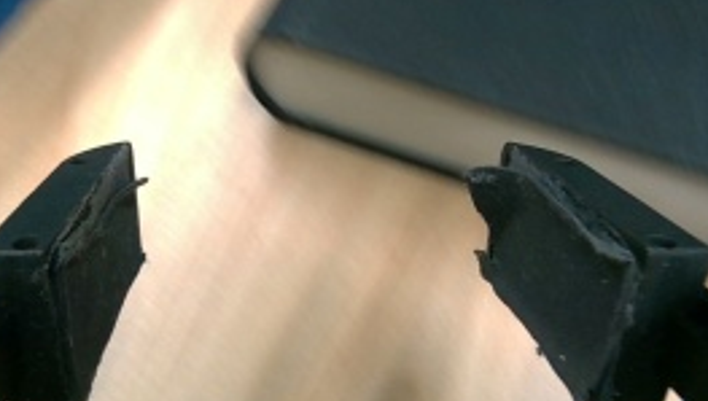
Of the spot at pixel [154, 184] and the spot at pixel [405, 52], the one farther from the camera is the spot at pixel [154, 184].
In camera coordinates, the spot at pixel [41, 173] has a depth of 0.154 m.
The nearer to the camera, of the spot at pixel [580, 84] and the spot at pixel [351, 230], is the spot at pixel [580, 84].
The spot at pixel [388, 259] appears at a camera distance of 0.145 m.
